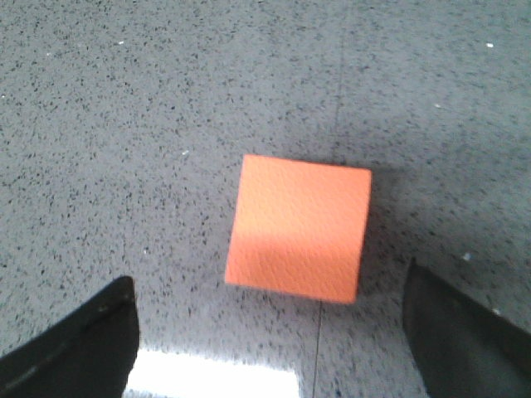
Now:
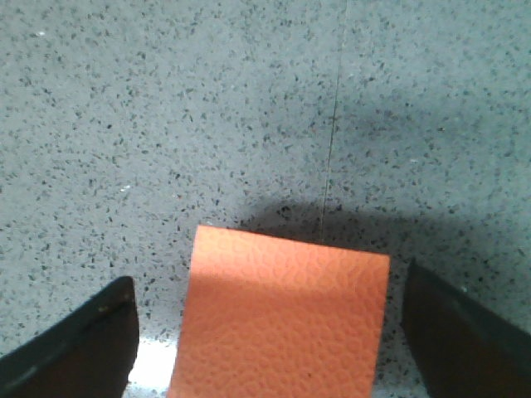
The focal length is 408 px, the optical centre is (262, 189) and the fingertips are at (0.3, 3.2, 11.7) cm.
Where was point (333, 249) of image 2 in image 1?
[334, 168]
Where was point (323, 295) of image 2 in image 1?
[327, 196]
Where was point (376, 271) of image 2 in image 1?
[362, 181]
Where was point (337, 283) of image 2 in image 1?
[336, 188]
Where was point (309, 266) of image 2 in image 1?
[318, 178]
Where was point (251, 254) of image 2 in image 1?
[280, 172]
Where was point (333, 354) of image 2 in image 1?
[334, 232]
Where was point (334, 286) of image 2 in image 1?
[335, 190]
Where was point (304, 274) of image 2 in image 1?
[314, 183]
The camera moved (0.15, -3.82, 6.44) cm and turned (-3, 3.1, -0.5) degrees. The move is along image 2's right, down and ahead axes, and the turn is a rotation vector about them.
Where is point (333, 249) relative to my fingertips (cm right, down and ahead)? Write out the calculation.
In image 1: (334, 168)
Lens distortion: small
Corrected for the turn = (334, 168) rotated by (3, -3.1, 0.5) degrees = (312, 147)
Disparity in y = 147 - 249 = -102 px
Pixels from centre = 147 - 189 = -42 px
Depth = (focal length * move down - pixels from centre * move ahead) / disparity = (408 * (-3.82) - (-42) * 6.44) / (-102) = (-1558.56 - (-270.48)) / (-102) = -1288.08 / (-102) = 12.6 cm
Right of the camera = (x - centre x) * depth / focal length = (333 - 262) * 12.6 / 408 = 2.2 cm
Down from the camera = (y - centre y) * depth / focal length = (249 - 189) * 12.6 / 408 = 1.9 cm
Offset = (right, down, depth) - fingertips = (2.2, 1.9, 12.6) - (0.3, 3.2, 11.7) = (1.9, -1.3, 0.9) cm
Is that point where the fingertips would close? maybe
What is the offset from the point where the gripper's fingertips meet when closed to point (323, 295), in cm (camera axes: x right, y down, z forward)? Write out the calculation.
In image 1: (327, 196)
Lens distortion: small
Corrected for the turn = (327, 196) rotated by (3, -3.1, 0.5) degrees = (305, 175)
Disparity in y = 175 - 295 = -120 px
Pixels from centre = 175 - 189 = -14 px
Depth = (focal length * move down - pixels from centre * move ahead) / disparity = (408 * (-3.82) - (-14) * 6.44) / (-120) = (-1558.56 - (-90.16)) / (-120) = -1468.4 / (-120) = 12.2 cm
Right of the camera = (x - centre x) * depth / focal length = (323 - 262) * 12.2 / 408 = 1.8 cm
Down from the camera = (y - centre y) * depth / focal length = (295 - 189) * 12.2 / 408 = 3.2 cm
Offset = (right, down, depth) - fingertips = (1.8, 3.2, 12.2) - (0.3, 3.2, 11.7) = (1.5, 0.0, 0.5) cm
Is that point where the fingertips would close? maybe
